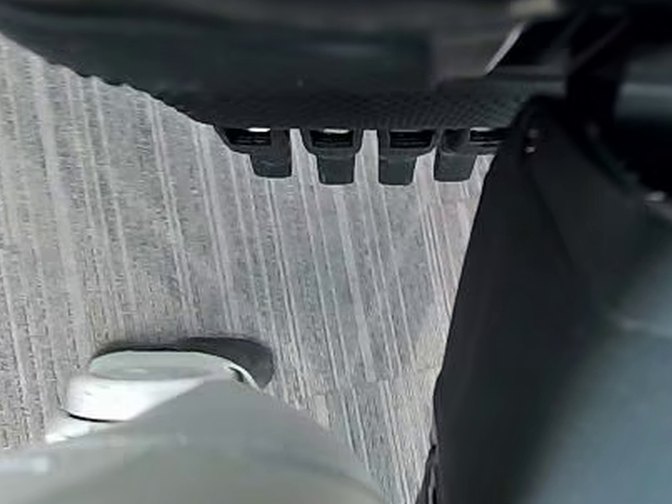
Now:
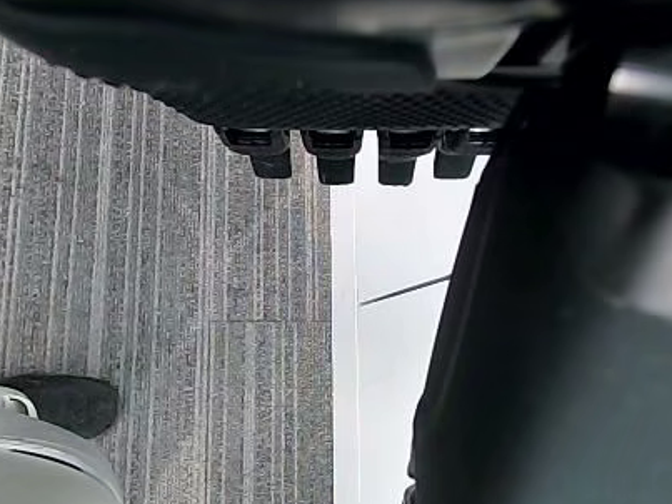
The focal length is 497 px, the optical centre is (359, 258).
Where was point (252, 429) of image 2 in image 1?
hidden
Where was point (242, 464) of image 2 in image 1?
hidden
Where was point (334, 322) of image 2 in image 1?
hidden
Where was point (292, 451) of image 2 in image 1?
hidden
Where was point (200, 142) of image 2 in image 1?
hidden
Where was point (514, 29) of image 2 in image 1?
on the gripper
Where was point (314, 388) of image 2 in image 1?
hidden
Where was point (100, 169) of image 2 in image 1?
hidden
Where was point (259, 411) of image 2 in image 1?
hidden
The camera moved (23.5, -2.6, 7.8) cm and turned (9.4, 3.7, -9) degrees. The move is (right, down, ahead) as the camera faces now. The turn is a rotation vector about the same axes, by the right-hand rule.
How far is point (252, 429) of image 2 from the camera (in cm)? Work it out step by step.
In image 1: hidden, so can't triangulate
Estimated depth ≈ 61.0 cm
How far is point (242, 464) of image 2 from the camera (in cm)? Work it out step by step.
In image 1: hidden, so can't triangulate
Estimated depth ≈ 60.0 cm
